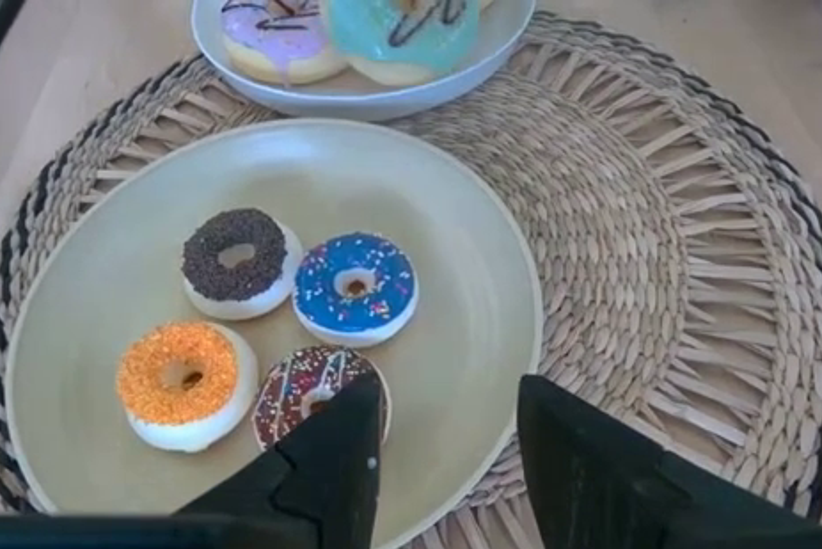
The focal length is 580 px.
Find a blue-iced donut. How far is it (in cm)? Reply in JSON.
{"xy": [357, 290], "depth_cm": 22.3}
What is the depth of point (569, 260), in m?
0.250
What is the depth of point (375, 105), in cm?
28.3
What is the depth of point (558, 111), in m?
0.302
